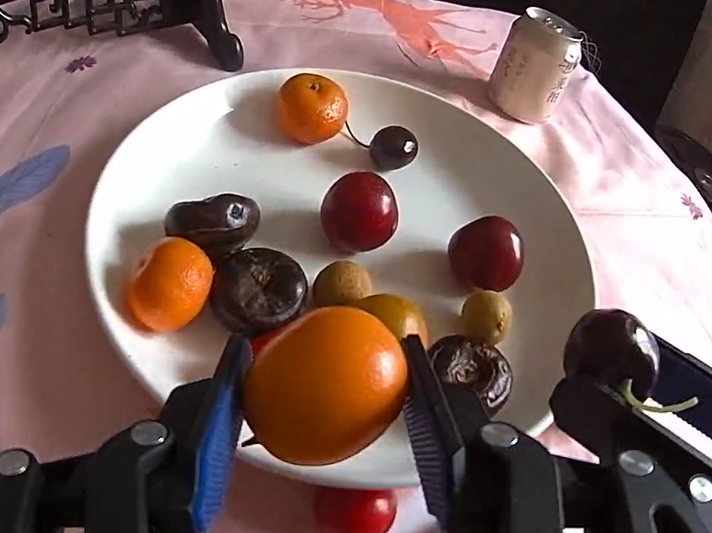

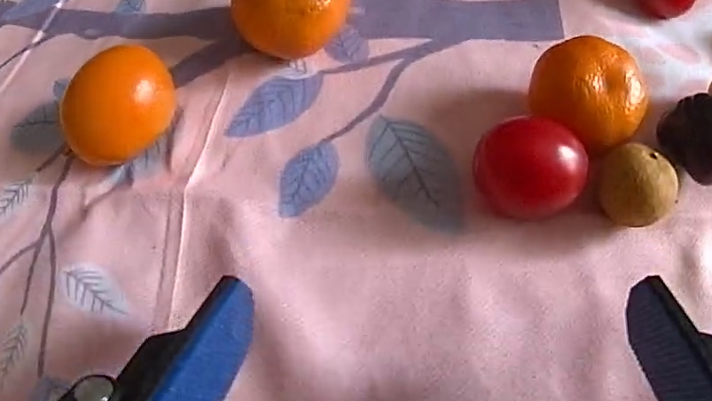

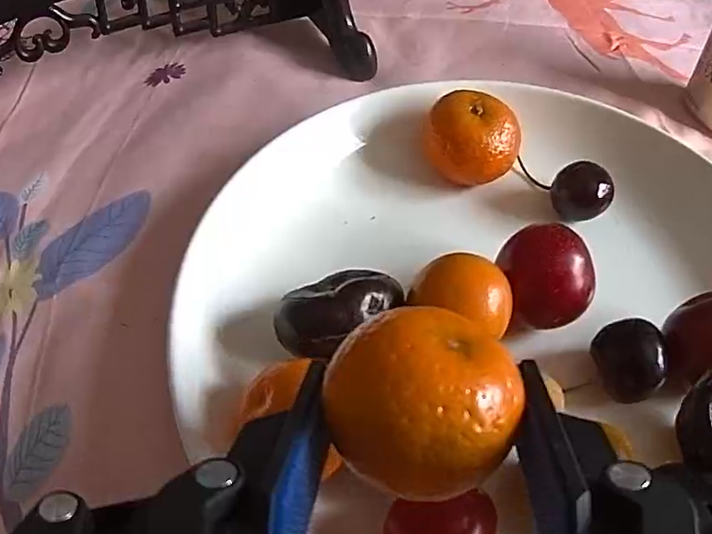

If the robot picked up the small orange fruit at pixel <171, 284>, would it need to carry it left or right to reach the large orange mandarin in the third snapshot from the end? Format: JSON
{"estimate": "right"}

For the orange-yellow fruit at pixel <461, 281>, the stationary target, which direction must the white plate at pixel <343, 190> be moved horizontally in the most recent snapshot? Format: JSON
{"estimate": "right"}

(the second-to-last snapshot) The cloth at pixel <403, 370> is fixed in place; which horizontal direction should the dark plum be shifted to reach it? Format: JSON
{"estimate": "left"}

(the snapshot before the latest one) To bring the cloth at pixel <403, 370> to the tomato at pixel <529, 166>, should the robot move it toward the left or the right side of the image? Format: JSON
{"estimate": "right"}

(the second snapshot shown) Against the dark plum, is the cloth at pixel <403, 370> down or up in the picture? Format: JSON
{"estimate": "down"}

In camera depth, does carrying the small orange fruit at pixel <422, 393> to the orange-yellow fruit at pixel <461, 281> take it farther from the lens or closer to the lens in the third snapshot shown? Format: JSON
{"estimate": "farther"}

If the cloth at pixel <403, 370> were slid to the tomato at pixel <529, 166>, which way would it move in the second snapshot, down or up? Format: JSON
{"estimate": "up"}

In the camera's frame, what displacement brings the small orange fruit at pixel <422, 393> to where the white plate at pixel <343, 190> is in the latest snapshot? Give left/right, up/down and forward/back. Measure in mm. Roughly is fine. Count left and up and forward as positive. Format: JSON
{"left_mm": 34, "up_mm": 47, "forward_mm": 144}

